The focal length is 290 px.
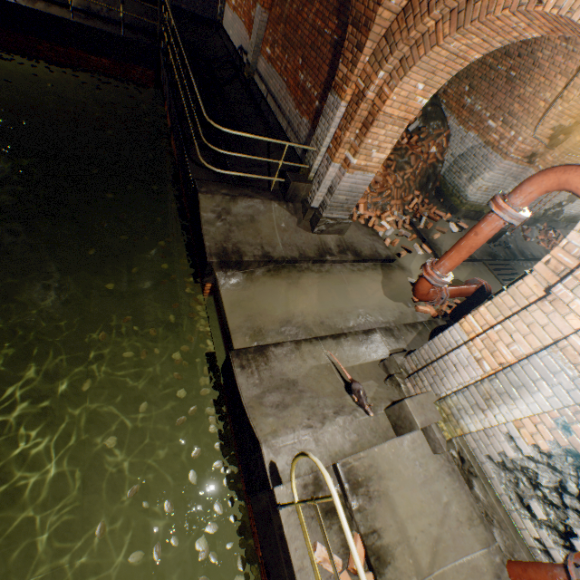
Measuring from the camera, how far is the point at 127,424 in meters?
7.16

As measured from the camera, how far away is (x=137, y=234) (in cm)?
1054

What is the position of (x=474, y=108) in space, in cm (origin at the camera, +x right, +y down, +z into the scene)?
(510, -503, 802)

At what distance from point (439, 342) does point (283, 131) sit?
5965mm

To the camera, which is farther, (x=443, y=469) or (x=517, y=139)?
(x=517, y=139)

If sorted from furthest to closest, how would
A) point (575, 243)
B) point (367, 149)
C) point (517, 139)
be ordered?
point (517, 139) > point (367, 149) > point (575, 243)

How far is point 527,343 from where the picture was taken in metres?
2.81

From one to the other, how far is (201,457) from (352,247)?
5.90 m

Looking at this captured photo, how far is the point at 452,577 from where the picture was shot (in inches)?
119

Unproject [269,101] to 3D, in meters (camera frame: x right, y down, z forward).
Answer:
(-0.54, -5.05, 7.75)

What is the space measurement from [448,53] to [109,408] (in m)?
9.60

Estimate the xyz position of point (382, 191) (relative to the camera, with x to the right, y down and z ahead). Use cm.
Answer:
(256, -271, 800)

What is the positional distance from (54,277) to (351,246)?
359 inches

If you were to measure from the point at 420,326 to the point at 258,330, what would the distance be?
321 cm

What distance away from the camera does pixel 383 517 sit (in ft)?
10.5

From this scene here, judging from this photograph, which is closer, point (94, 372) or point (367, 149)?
point (367, 149)

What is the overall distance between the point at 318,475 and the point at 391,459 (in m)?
0.96

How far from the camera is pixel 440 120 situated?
842 centimetres

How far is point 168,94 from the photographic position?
8266mm

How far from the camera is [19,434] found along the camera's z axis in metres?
6.65

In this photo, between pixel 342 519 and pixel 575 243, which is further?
pixel 575 243

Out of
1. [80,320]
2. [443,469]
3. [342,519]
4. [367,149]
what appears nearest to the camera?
[342,519]

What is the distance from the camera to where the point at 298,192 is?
19.6ft
